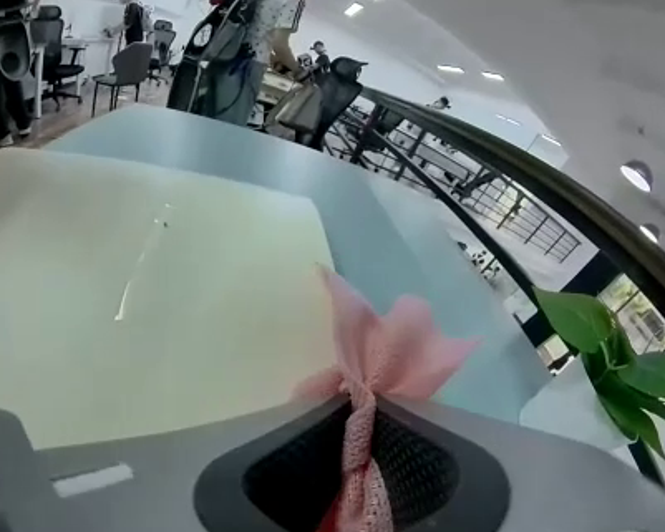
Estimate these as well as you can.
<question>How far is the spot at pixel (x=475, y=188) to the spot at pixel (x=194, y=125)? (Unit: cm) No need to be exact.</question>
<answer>456</answer>
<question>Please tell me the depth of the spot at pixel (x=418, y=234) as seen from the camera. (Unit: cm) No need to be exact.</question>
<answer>48</answer>
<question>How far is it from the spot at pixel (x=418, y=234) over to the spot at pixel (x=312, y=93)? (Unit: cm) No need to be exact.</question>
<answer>148</answer>
